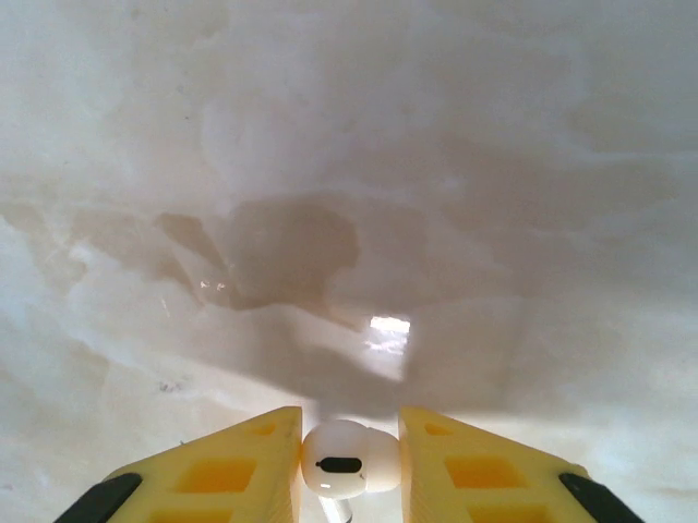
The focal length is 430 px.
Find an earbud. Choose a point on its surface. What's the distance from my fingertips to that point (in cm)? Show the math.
Where the fingertips would meet: pixel (352, 428), depth ≈ 9.3 cm
Earbud: pixel (350, 458), depth ≈ 8.4 cm
Forward = object depth − fingertip depth = 8.4 − 9.3 = -0.9 cm
Right of the fingertips ≈ 0.0 cm
Down from the fingertips ≈ 0.3 cm
Total distance = √(forward² + right² + down²) = √((-0.9)² + 0.0² + 0.3²) = 0.9 cm
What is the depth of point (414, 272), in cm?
8.3
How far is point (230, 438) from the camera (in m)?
0.075
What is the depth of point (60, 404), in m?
0.115
